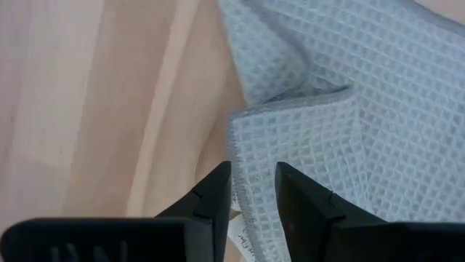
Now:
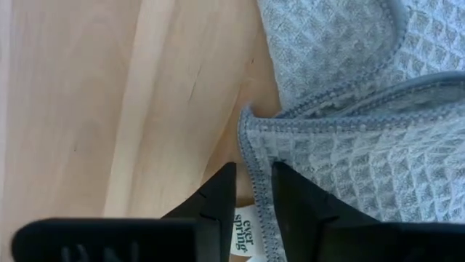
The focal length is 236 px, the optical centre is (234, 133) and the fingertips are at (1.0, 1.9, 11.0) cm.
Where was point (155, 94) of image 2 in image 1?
[171, 105]
